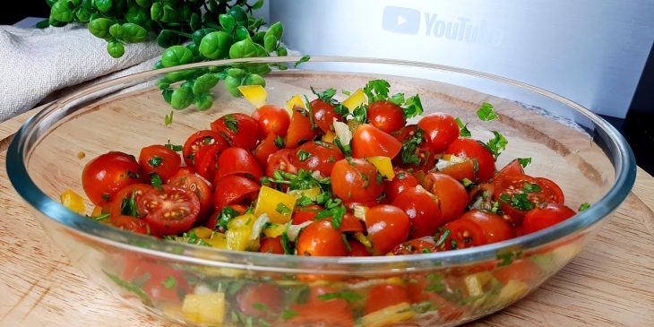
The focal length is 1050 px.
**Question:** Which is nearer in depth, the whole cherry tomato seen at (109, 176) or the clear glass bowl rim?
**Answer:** Comparing how far the whole cherry tomato seen at (109, 176) and the clear glass bowl rim are from the camera, the nearer is the clear glass bowl rim.

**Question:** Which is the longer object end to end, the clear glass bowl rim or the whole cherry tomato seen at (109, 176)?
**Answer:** If the clear glass bowl rim and the whole cherry tomato seen at (109, 176) were placed side by side, the bigger would be the clear glass bowl rim.

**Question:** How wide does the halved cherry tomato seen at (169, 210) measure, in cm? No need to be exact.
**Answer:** The real-world width of the halved cherry tomato seen at (169, 210) is close to 3 cm.

